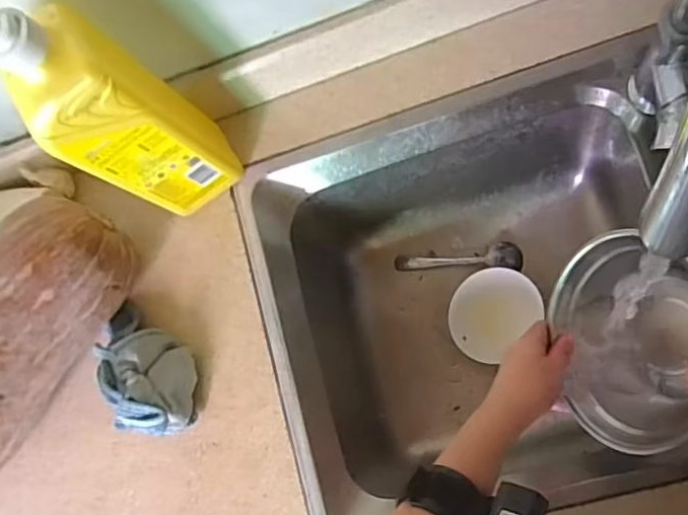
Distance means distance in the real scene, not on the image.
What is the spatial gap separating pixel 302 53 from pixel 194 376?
32.1cm

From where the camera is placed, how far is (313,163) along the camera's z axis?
614 mm

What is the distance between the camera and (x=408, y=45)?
60.1 centimetres

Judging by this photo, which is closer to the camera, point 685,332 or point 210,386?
point 685,332

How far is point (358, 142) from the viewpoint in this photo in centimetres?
60.4

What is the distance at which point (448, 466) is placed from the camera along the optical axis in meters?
0.415

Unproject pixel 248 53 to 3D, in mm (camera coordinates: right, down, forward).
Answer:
(-81, -180, 579)

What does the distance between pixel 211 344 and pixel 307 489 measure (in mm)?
172

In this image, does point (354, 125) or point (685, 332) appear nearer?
point (685, 332)

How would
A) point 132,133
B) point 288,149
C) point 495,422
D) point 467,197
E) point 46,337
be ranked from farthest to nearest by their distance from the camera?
point 467,197 → point 288,149 → point 46,337 → point 132,133 → point 495,422

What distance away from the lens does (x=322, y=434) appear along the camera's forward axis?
1.878 ft

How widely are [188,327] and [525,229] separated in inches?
16.56

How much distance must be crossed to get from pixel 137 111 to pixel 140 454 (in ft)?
1.105

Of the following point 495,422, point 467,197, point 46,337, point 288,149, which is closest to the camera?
point 495,422

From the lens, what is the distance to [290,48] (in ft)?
1.892

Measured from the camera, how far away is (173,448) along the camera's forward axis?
60.0 centimetres

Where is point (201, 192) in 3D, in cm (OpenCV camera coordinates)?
(-13.1, -5.9, 60.2)

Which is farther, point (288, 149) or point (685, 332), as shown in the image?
point (288, 149)

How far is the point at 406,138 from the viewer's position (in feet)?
1.955

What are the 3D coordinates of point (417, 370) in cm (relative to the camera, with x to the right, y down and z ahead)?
(9.6, 14.6, 74.1)

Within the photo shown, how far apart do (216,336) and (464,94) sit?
0.335m

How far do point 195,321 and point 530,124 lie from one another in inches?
15.32

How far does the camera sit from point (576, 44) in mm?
556
